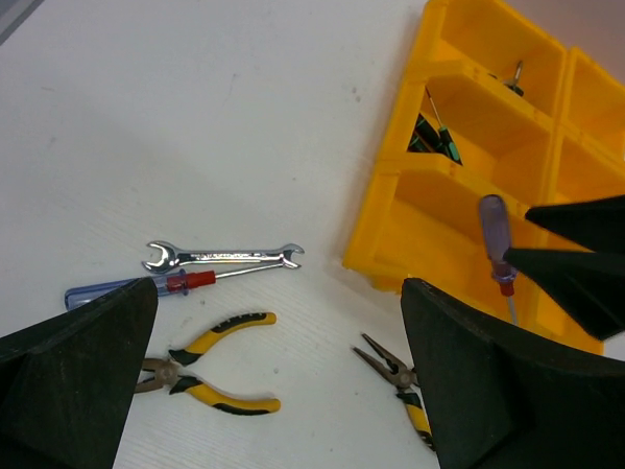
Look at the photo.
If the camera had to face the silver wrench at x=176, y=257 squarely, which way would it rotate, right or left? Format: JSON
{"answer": "left"}
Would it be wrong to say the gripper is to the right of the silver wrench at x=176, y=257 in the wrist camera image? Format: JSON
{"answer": "no"}
